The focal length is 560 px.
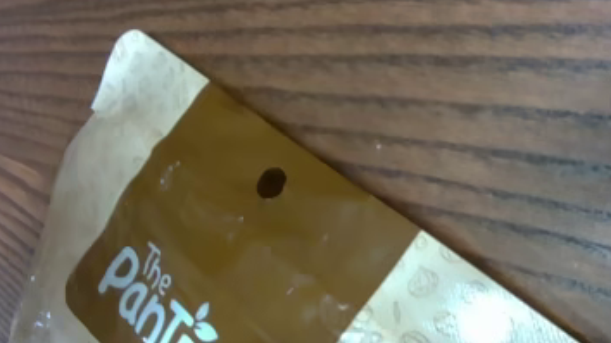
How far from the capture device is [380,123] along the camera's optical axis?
12.4 cm

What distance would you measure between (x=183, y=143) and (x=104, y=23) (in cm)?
6.0

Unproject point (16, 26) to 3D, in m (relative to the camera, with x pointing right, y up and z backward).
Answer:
(-0.105, 0.052, -0.225)

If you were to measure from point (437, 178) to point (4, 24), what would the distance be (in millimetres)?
189

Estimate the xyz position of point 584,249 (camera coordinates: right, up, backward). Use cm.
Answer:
(5.1, -1.4, -9.6)

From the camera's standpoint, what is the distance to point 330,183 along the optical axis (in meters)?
0.130

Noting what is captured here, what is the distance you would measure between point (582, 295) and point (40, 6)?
0.202 meters

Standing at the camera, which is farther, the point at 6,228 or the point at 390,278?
the point at 6,228

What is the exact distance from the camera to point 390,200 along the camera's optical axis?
12.2 cm

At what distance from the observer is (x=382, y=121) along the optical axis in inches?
4.87

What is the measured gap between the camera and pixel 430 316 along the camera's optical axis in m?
0.110

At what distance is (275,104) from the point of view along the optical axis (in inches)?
5.66

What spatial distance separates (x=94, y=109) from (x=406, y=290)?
0.119 m

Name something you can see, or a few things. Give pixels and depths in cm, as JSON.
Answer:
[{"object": "bag", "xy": [296, 330], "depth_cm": 12.3}]

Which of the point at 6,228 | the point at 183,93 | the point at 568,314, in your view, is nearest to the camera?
the point at 568,314

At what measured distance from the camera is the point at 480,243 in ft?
0.356

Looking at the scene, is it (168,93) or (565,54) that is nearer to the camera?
(565,54)

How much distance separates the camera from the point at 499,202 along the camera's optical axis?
10.6cm
